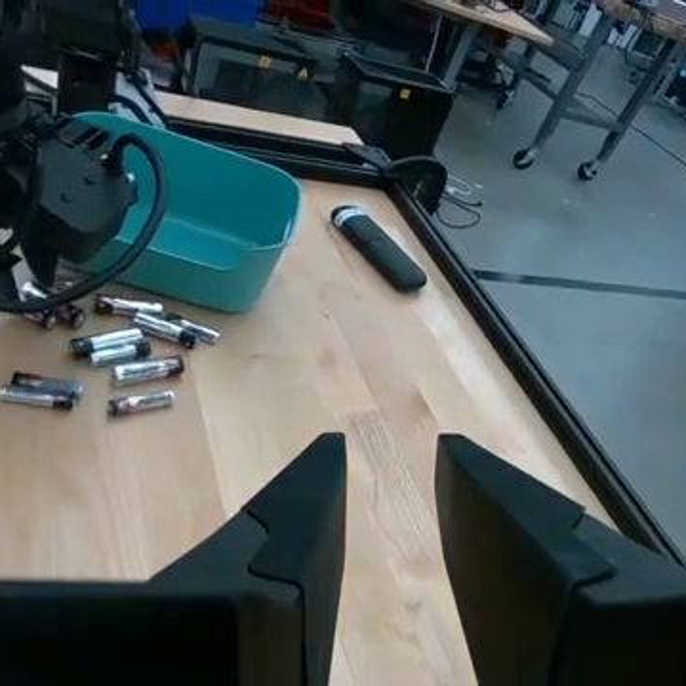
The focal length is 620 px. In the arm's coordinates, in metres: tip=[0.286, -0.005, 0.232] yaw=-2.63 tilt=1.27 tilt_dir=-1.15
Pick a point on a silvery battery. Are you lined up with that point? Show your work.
Silvery battery: at (164, 368)
Going straight down, the gripper lands: below the image
Offset right in the image ≈ -0.074 m
Offset up in the image ≈ 0.257 m
Image right, in the arm's axes = (cos(yaw), sin(yaw)) = (cos(-2.63), sin(-2.63)) = (-0.872, -0.490)
Image up, in the arm's axes = (-sin(yaw), cos(yaw)) = (0.490, -0.872)
Move = offset right × image right + offset up × image up = -0.074 × (-0.872, -0.490) + 0.257 × (0.490, -0.872) = (0.190, -0.188) m
Target = tip + move = (0.286, -0.005) + (0.190, -0.188) = (0.476, -0.193) m
Length of the move = √(0.190² + (-0.188)²) = 0.267 m
Lined up (within 0.02 m)? 0.267 ≥ 0.02, so no
